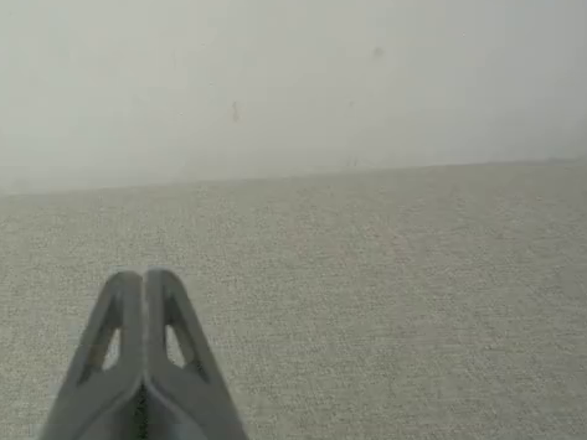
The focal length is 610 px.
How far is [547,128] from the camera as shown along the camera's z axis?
64.8 cm

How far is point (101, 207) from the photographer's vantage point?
396 mm

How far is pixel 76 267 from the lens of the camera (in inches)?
13.00

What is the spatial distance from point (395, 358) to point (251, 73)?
0.334 m

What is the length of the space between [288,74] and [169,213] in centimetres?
22.0

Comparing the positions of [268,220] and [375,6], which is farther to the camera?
[375,6]

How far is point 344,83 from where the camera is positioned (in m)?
0.572

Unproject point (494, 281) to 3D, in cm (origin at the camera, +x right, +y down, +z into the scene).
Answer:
(10.3, 3.3, 34.4)

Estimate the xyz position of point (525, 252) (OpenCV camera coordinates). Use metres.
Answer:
(0.127, 0.018, 0.370)

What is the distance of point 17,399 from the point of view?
24.4cm

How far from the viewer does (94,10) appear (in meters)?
0.484

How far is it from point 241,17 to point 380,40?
12.4 centimetres

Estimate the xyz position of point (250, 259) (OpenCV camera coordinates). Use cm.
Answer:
(-2.5, 2.2, 34.7)

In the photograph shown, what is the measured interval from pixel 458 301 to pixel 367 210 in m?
0.102

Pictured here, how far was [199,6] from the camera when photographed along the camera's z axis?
0.503m

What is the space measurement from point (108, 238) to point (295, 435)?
177 millimetres

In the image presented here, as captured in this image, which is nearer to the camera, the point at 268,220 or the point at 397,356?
the point at 397,356

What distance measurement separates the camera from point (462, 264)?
1.170 ft

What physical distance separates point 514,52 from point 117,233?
0.408 m

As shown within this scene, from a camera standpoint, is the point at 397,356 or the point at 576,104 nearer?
the point at 397,356

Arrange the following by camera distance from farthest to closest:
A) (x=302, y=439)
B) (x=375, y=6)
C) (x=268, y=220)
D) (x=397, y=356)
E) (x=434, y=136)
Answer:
1. (x=434, y=136)
2. (x=375, y=6)
3. (x=268, y=220)
4. (x=397, y=356)
5. (x=302, y=439)

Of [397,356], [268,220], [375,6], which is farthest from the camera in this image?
[375,6]

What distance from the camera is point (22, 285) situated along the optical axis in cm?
31.2
